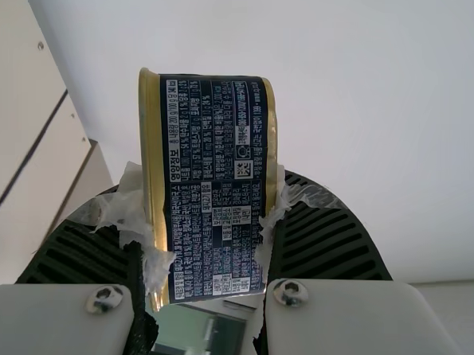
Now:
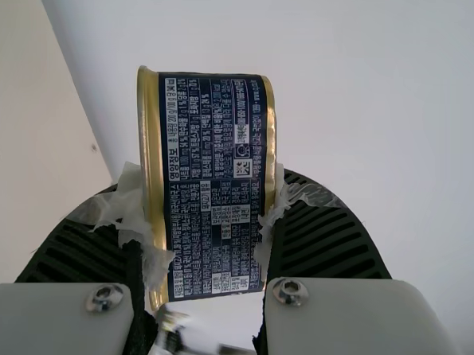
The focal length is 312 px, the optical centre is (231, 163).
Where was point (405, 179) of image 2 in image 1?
[374, 129]
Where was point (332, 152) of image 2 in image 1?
[307, 90]
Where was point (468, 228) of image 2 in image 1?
[419, 183]
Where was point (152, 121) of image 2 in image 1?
moved
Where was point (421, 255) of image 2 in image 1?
[370, 201]
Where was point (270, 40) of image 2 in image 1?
out of view
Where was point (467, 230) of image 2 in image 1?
[417, 185]
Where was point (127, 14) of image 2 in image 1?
out of view
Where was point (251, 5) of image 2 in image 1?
out of view
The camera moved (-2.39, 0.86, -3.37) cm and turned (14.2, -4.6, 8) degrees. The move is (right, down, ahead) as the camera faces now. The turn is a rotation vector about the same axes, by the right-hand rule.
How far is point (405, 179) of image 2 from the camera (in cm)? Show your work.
In image 1: (374, 129)
Lens distortion: small
With the camera's turn undone = (374, 129) rotated by (-14.2, 4.6, -8) degrees = (404, 184)
Disparity in y = 184 - 179 = 5 px, too small to triangulate
Depth by eye ≈ 70.8 cm
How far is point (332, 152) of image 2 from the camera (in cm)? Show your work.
In image 1: (307, 90)
Lens distortion: small
With the camera's turn undone = (307, 90) rotated by (-14.2, 4.6, -8) degrees = (326, 156)
Disparity in x = 326 - 332 = -6 px, too small to triangulate
Depth by eye ≈ 68.0 cm
